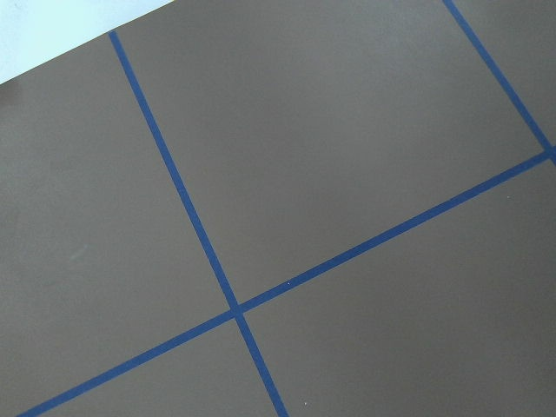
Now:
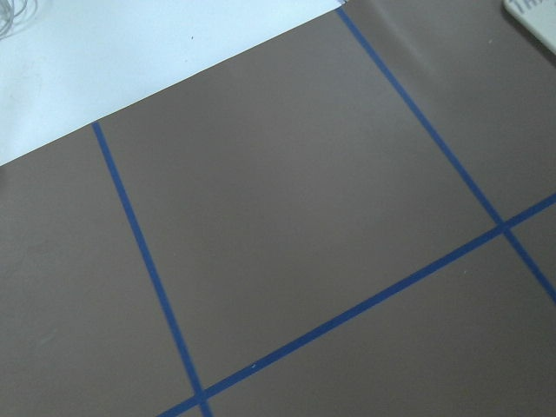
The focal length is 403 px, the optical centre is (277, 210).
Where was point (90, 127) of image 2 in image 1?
[106, 36]
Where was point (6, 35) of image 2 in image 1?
out of view
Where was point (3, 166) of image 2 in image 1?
[15, 78]
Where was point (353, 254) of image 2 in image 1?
[391, 176]
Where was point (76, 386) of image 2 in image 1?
[108, 301]
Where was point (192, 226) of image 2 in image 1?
[222, 144]
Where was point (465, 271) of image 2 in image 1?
[506, 195]
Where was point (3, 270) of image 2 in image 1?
[26, 187]
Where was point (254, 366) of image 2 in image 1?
[288, 285]
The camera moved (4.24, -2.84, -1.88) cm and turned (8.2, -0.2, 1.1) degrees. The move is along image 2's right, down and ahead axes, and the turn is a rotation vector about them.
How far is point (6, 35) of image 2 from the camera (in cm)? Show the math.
Same point in image 1: out of view, so can't triangulate
Depth ≈ 63.8 cm
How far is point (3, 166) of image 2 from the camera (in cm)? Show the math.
Same point in image 1: (15, 78)
Lens distortion: small
Without the rotation = (15, 78) rotated by (-8.2, 0.2, -1.1) degrees = (24, 144)
Disparity in y = 144 - 166 = -22 px
Pixels from centre = 144 - 210 = -66 px
Depth = (focal length × move down - pixels from centre × move ahead) / disparity = (403 × (-2.84) - (-66) × (-1.88)) / (-22) = (-1144.52 - 124.08) / (-22) = -1268.6 / (-22) = 57.7 cm
